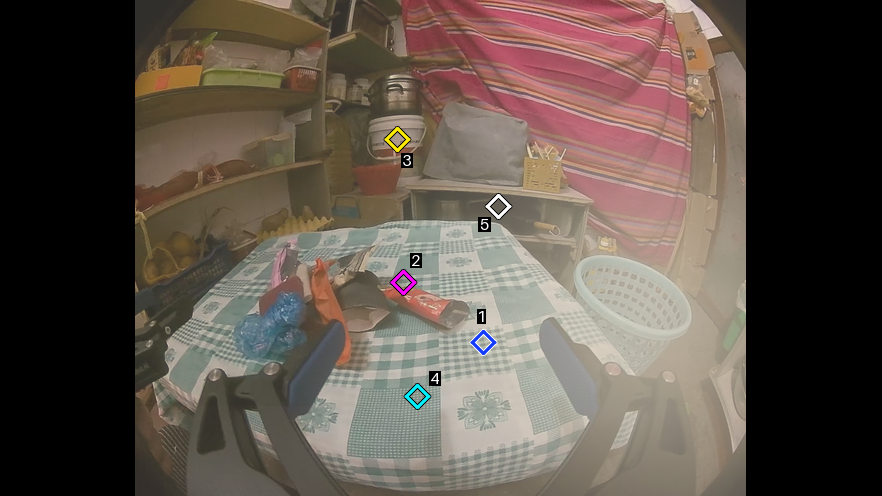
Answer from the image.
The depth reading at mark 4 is 0.19 m.
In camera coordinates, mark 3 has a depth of 1.05 m.
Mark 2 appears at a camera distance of 0.39 m.
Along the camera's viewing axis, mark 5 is 1.16 m out.
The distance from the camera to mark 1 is 0.26 m.
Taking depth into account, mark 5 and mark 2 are 0.90 m apart.
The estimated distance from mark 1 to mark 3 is 1.05 m.
